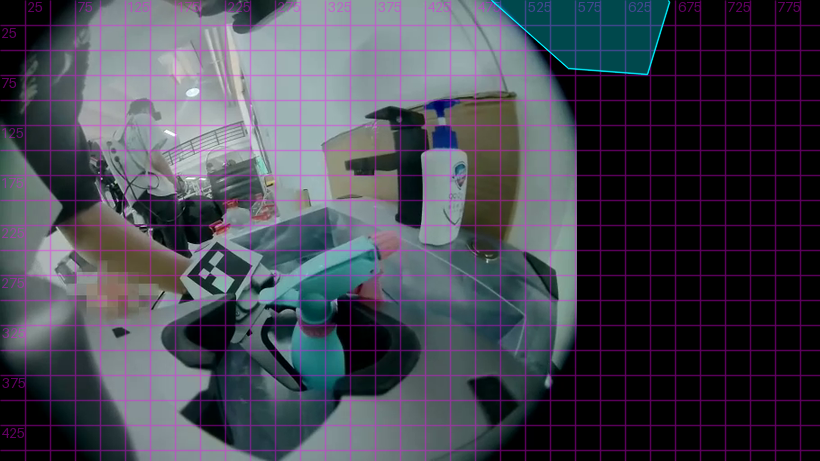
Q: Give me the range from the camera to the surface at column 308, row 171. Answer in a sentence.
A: The surface at column 308, row 171 appears at a camera distance of 32.2 inches.
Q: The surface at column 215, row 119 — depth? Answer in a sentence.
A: The estimated depth of the surface at column 215, row 119 from the camera is 155.8 inches.
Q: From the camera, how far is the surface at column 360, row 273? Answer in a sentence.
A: The depth of the surface at column 360, row 273 is 2.6 inches.
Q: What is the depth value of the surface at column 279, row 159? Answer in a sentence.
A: The distance from the camera to the surface at column 279, row 159 comes out to 58.4 inches.
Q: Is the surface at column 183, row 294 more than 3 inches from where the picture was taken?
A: Yep.
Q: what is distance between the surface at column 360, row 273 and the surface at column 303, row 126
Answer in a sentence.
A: The segment joining the surface at column 360, row 273 and the surface at column 303, row 126 has a length of 32.4 inches.
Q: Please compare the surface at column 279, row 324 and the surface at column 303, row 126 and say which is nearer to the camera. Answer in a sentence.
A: Of the surface at column 279, row 324 and the surface at column 303, row 126, the lower depth value goes to the surface at column 279, row 324.
